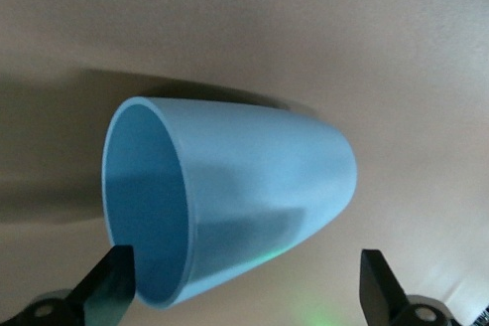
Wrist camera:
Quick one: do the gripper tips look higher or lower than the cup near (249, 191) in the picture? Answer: lower
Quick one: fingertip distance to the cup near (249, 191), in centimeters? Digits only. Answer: 5
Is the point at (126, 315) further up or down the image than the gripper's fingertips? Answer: down
